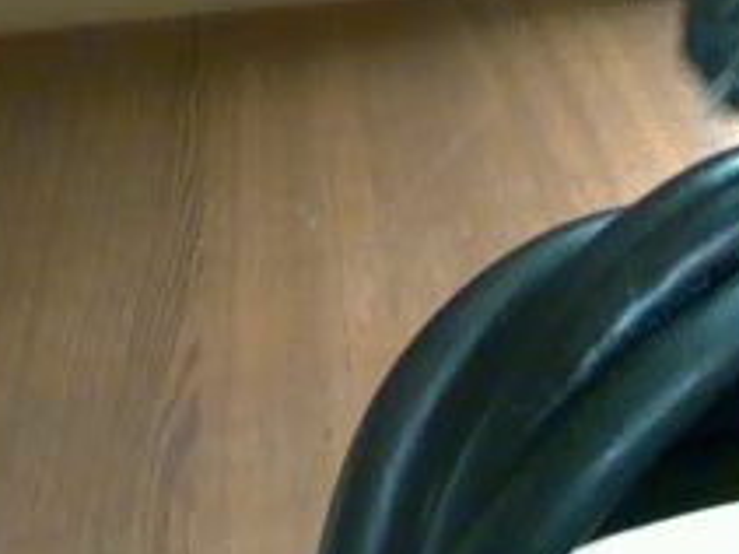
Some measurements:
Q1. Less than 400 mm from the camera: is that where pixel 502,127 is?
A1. No

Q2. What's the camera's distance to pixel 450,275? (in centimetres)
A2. 62.2 cm

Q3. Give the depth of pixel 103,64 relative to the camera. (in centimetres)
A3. 83.2 cm

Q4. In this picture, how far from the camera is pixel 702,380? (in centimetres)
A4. 7.2 cm

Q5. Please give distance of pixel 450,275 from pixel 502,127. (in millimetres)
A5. 149 mm

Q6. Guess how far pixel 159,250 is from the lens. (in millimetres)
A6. 658 mm

